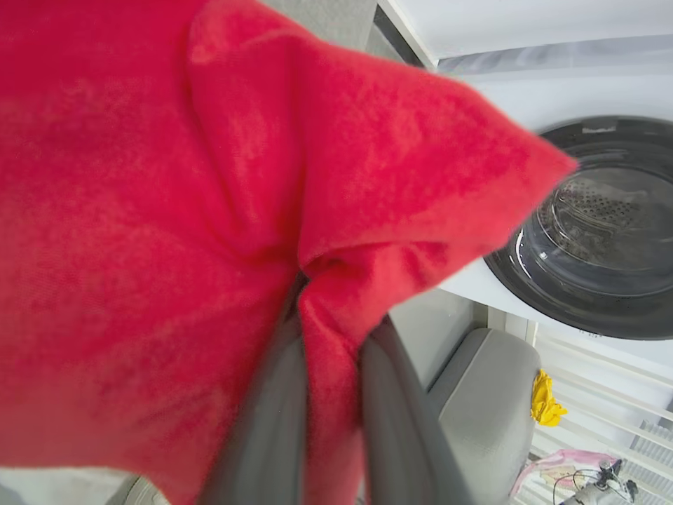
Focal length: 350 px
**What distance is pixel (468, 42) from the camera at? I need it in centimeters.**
71.5 cm

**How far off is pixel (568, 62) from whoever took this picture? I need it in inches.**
23.6 in

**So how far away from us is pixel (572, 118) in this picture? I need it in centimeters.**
59.9 cm

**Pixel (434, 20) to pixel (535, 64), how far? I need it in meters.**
0.214 m

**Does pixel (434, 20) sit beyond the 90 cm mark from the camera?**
no

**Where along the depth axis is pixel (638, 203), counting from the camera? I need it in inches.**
22.9 in

